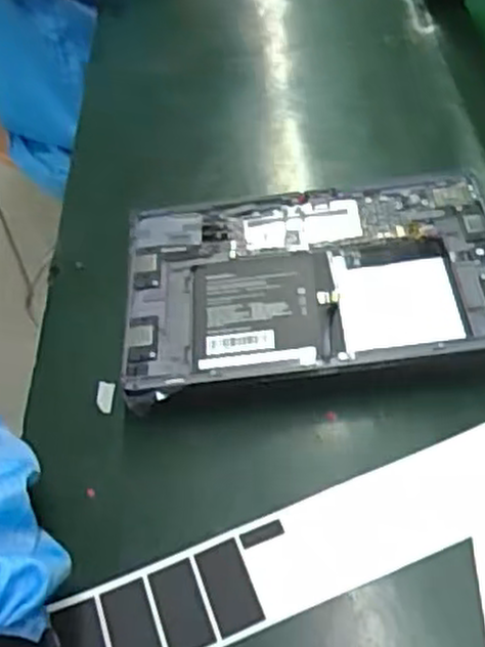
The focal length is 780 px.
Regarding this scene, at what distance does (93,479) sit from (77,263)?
0.190 metres

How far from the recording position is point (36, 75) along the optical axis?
1.069m

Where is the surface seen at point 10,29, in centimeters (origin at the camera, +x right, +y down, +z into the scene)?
(-30.2, -38.3, 102.0)

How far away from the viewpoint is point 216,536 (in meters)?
0.440

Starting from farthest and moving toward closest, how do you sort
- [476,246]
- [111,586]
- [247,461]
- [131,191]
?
[131,191] > [476,246] > [247,461] > [111,586]

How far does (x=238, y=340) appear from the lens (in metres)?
0.498

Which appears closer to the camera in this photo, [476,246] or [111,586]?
[111,586]

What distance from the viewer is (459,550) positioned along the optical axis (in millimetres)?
415

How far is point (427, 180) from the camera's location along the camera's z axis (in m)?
0.575

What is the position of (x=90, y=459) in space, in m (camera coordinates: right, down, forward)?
(-0.092, 0.083, 0.485)

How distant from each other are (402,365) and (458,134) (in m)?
0.279

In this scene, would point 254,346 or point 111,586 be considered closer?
point 111,586

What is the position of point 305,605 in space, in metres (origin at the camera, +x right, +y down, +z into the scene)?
(0.033, 0.147, 0.411)

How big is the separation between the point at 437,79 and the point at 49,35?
0.554 m

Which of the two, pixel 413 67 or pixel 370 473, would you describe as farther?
pixel 413 67

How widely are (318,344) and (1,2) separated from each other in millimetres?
739

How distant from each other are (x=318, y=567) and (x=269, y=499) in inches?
1.95

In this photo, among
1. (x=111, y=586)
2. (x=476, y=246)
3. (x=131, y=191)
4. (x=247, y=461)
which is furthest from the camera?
(x=131, y=191)

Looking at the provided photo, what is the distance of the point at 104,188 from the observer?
668 mm

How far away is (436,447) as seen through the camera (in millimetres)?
455

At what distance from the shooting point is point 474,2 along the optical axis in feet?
2.575

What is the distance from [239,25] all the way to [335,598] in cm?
62.1

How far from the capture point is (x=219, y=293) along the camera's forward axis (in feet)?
1.735
